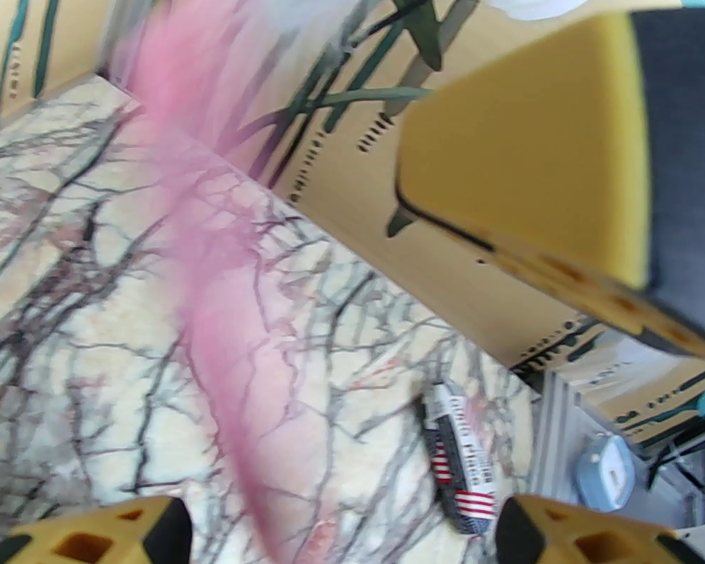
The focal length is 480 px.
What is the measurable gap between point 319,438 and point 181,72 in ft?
1.502

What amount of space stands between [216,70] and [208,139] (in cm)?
9.9

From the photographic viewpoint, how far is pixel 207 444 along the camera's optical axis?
33.6 centimetres

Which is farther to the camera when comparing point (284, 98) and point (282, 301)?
point (284, 98)

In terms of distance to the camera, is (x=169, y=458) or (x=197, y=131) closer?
(x=169, y=458)

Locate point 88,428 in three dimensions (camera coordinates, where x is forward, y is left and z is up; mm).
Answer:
(291, 192, -106)

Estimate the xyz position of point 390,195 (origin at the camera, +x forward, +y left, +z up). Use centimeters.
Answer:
(54.0, -4.3, 9.9)

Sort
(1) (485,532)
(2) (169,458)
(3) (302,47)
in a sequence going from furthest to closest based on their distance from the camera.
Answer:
(3) (302,47) > (1) (485,532) > (2) (169,458)

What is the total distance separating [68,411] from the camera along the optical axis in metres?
0.289

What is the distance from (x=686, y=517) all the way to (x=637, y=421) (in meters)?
0.292

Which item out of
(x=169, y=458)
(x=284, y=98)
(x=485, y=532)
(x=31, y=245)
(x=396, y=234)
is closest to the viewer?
(x=169, y=458)

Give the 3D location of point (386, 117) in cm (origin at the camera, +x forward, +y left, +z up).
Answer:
(48.2, -3.6, 17.4)

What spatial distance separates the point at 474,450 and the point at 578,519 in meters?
0.370

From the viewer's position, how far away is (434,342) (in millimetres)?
524

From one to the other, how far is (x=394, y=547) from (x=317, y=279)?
27.4 centimetres

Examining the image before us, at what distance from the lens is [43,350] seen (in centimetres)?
30.2

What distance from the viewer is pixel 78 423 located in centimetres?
29.0

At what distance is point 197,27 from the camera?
18.75 inches

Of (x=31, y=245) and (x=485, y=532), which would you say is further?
(x=485, y=532)

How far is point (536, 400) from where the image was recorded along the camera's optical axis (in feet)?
1.844

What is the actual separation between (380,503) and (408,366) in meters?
0.151

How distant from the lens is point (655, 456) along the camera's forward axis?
0.614m

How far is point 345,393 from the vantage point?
0.428 m
